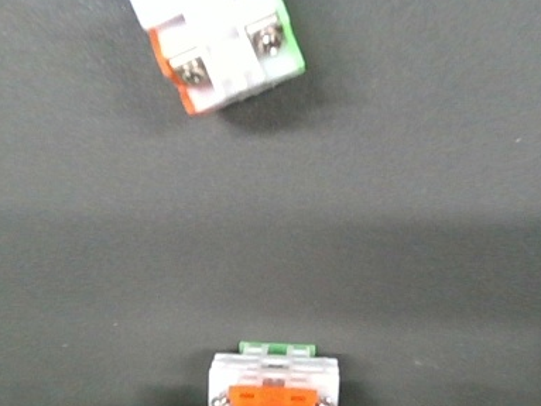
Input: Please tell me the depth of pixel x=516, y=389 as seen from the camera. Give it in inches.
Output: 6.6 inches.
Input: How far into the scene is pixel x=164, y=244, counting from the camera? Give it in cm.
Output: 16.6 centimeters.
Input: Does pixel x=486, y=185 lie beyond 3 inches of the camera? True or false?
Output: True.
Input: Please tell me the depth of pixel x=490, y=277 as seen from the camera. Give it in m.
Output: 0.162 meters.
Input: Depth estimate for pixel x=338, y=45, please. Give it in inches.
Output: 6.0 inches.
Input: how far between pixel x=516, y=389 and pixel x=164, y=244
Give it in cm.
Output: 12.0 centimeters.
